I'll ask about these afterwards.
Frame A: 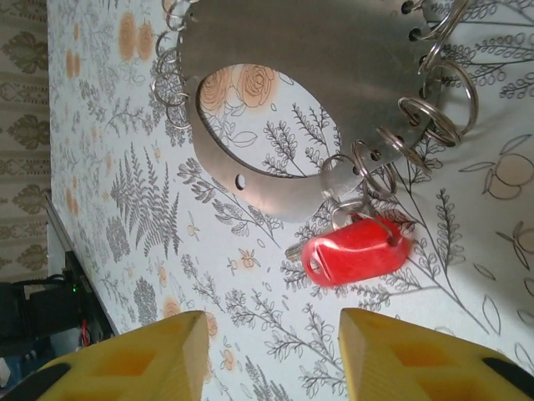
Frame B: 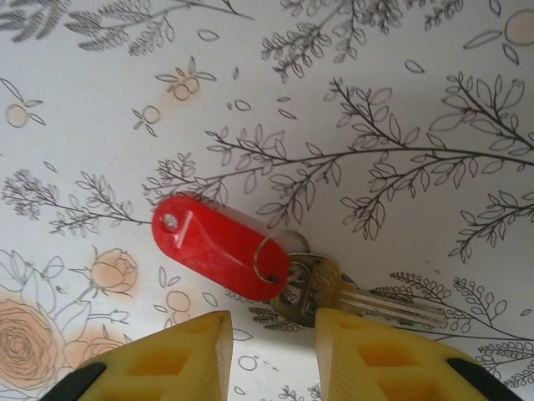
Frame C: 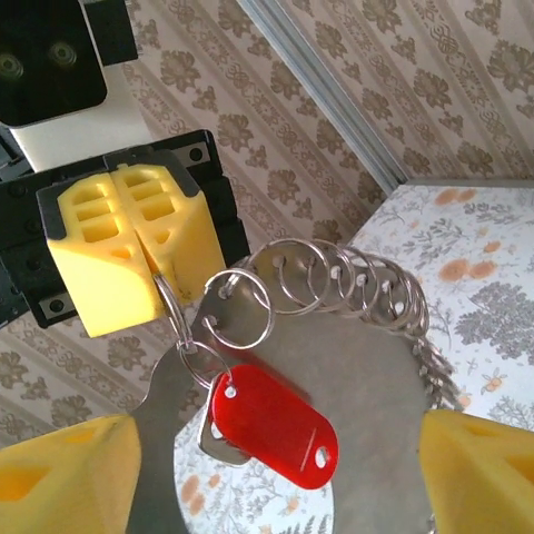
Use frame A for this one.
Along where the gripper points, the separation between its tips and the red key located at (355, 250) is 1.2 in.
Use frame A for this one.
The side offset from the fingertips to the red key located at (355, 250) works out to 1.2 in right.
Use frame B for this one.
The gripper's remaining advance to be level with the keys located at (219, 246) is 0.7 in.
